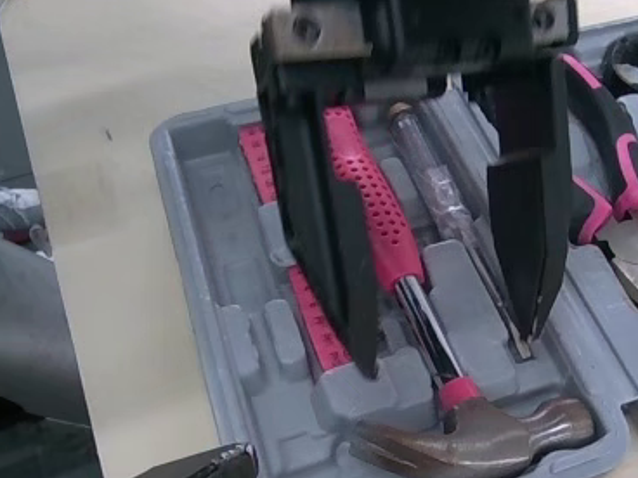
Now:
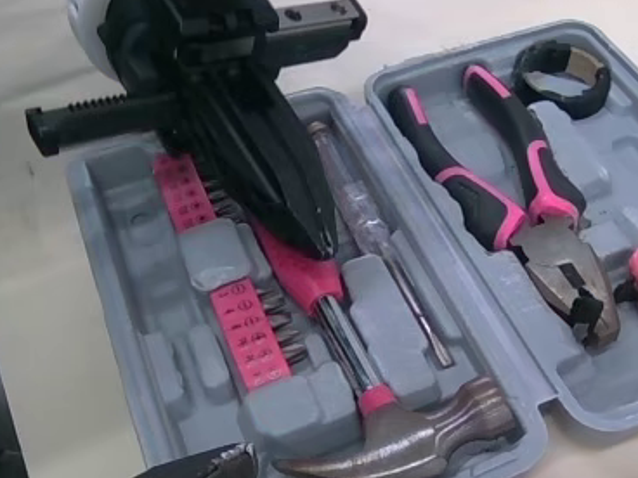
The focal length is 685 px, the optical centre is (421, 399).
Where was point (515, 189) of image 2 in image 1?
[600, 183]
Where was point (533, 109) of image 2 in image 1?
[622, 102]
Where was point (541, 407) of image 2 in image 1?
[624, 408]
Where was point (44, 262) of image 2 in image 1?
[120, 227]
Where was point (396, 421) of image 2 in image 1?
[474, 411]
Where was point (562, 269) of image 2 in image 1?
out of view
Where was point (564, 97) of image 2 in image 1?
out of view
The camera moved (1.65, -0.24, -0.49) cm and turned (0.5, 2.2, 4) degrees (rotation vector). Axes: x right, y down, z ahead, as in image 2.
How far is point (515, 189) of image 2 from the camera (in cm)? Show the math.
Same point in image 1: (600, 183)
Lens distortion: small
With the camera's turn undone = (600, 183) rotated by (-0.5, -2.2, -4) degrees = (557, 181)
Parallax in x = 557 − 515 = 42 px
Pixels from centre = 557 − 421 = 136 px
Depth = (focal length × move right − pixels from centre × move ahead) ÷ parallax = (685 × 1.65 − 136 × (-0.49)) ÷ 42 = (1130.25 − (-66.64)) ÷ 42 = 1196.89 ÷ 42 = 28.5 cm
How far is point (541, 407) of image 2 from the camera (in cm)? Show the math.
Same point in image 1: (624, 408)
Lens distortion: small
With the camera's turn undone = (624, 408) rotated by (-0.5, -2.2, -4) degrees = (596, 401)
Parallax in x = 596 − 541 = 55 px
Pixels from centre = 596 − 421 = 175 px
Depth = (focal length × move right − pixels from centre × move ahead) ÷ parallax = (685 × 1.65 − 175 × (-0.49)) ÷ 55 = (1130.25 − (-85.75)) ÷ 55 = 1216 ÷ 55 = 22.1 cm
